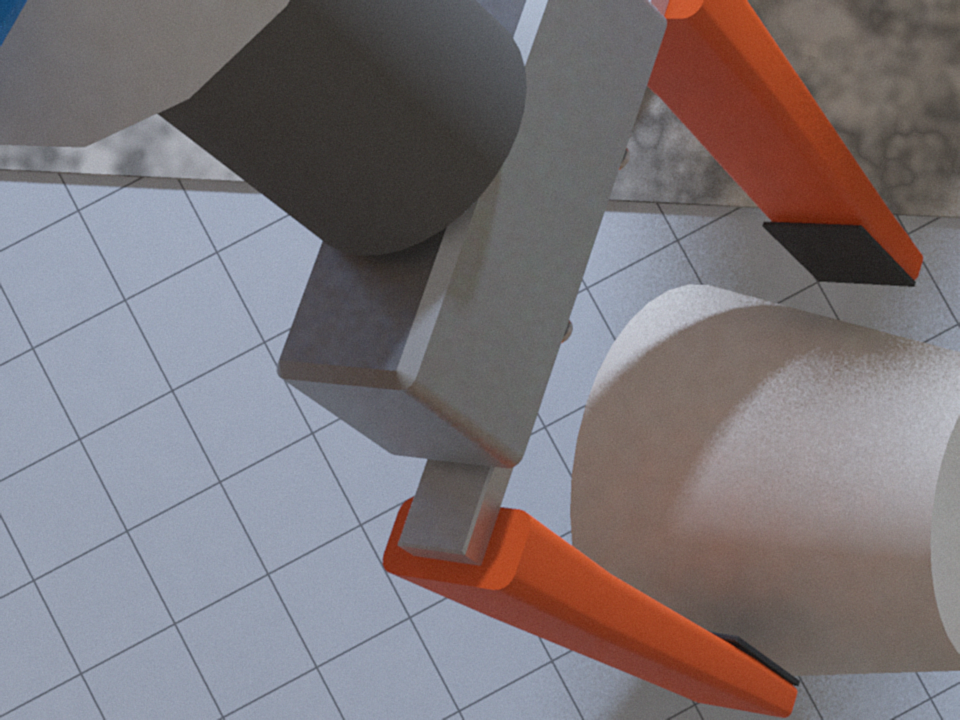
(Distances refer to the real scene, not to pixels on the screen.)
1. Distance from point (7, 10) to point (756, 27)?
About 20.0 cm.
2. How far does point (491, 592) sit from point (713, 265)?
About 21.1 cm.
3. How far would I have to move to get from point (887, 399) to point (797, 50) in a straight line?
About 15.2 cm.
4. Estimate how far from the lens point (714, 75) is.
About 49.0 cm.
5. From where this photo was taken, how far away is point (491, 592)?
About 44.4 cm.
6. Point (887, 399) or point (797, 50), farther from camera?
Point (797, 50).
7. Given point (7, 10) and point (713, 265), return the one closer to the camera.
Point (7, 10).
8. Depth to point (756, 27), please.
About 48.7 cm.
